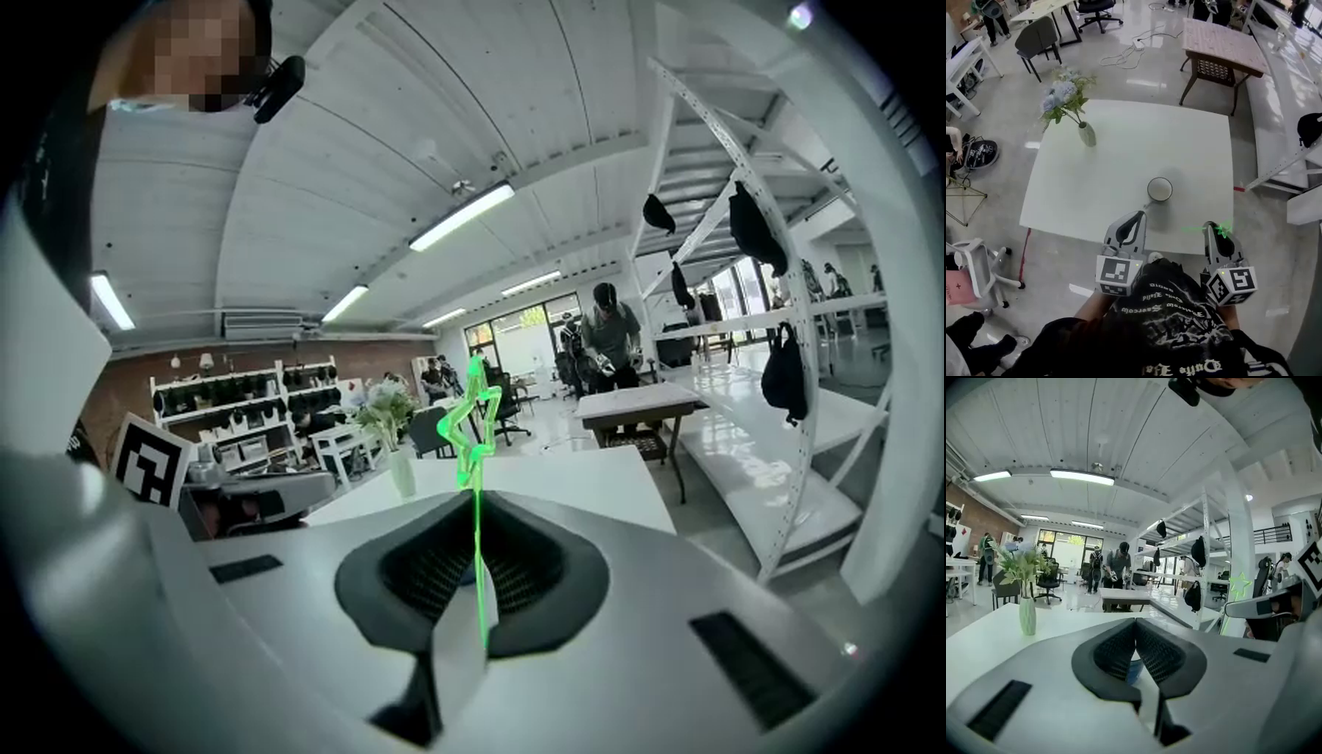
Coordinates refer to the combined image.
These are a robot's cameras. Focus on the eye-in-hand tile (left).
Pixel <424, 205> appears at a camera distance of 2.64 m.
Pixel <642, 246> sits 2.06 m from the camera.
The range from the camera to pixel <322, 402> is 4.65 m.
